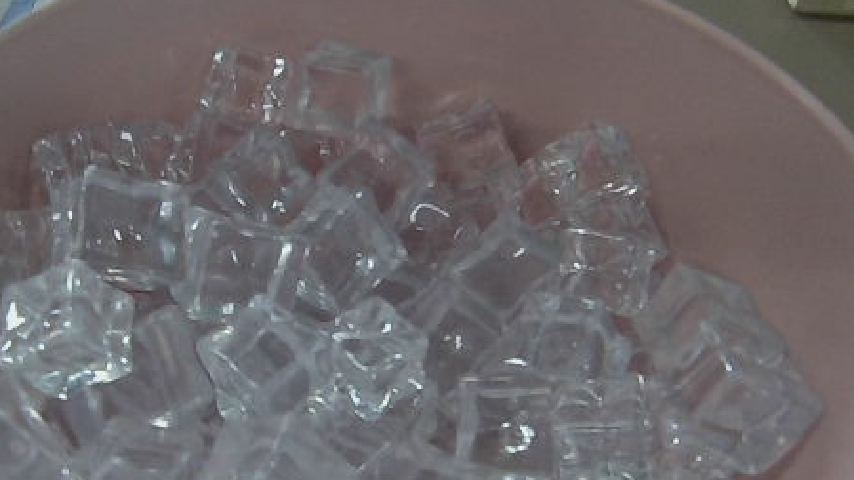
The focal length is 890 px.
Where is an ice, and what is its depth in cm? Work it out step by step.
Position in the image: (67, 322)
Endpoints: (3, 326), (131, 331)
Apparent size = √((131 - 3)² + (331 - 326)²) = 128 px
Physical size ≈ 2.4 cm
Depth = focal length · physical size / apparent size = 890 · 2.4 / 128 = 16.7 cm
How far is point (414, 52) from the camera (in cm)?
24.6
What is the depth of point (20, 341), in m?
0.17
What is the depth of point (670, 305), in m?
0.21
